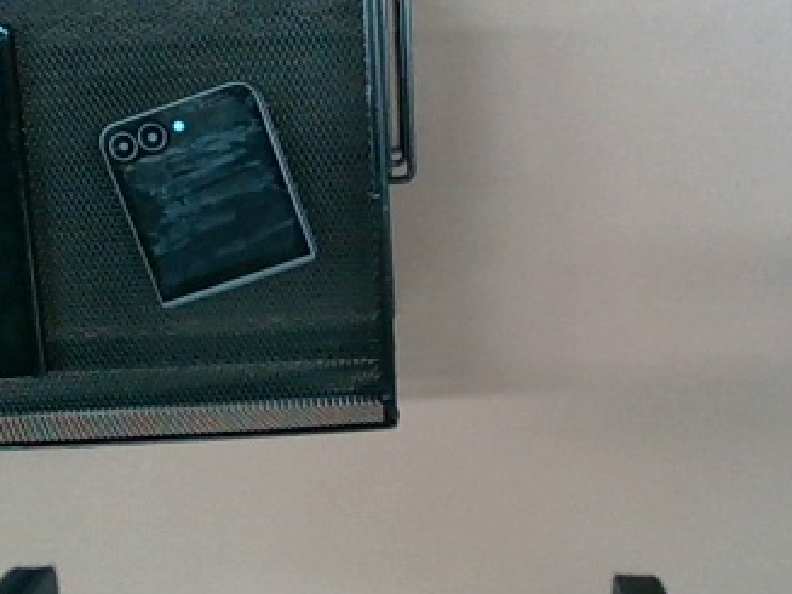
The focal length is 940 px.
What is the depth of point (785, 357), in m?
0.569
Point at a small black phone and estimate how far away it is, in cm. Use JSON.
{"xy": [197, 166], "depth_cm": 41.9}
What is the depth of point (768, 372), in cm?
57.1
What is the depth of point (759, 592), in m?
0.602
